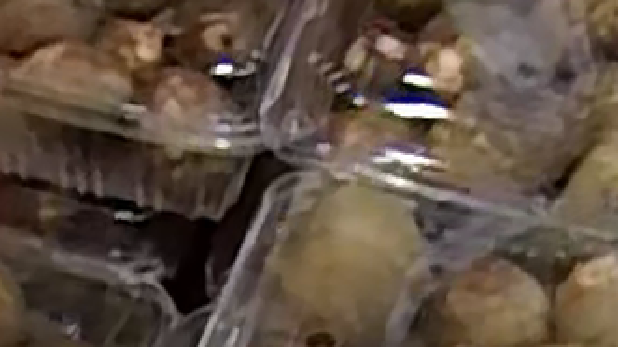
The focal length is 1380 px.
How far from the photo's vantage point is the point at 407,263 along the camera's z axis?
364 mm

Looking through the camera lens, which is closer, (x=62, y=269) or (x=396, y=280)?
(x=396, y=280)

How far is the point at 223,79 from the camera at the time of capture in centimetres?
42.9

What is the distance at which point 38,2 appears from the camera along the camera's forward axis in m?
0.451

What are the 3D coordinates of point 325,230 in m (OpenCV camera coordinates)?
(0.004, 0.015, 0.361)

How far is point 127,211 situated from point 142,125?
5.6 centimetres

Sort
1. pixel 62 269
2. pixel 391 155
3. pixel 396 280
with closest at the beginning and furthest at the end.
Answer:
pixel 396 280 → pixel 391 155 → pixel 62 269

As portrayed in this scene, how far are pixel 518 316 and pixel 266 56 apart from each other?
11.2 cm

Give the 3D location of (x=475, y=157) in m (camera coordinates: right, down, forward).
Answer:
(0.049, -0.005, 0.401)

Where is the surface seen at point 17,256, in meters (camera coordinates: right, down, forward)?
(-0.093, 0.026, 0.459)

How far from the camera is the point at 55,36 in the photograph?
44.8cm

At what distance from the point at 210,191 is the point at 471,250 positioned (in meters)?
0.103

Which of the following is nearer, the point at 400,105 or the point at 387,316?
the point at 387,316

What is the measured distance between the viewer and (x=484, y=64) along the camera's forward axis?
1.356 ft

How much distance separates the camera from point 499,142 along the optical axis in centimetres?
40.1

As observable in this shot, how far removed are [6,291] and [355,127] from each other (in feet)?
0.394

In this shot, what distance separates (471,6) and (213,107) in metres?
0.091

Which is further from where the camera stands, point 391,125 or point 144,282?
point 144,282

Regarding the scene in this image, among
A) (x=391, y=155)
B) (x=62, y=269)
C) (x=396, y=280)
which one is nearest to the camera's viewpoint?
(x=396, y=280)

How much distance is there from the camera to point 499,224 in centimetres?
39.5

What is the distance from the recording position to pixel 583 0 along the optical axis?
450 mm

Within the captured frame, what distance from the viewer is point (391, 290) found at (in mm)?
363

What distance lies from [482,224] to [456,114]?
0.110 ft
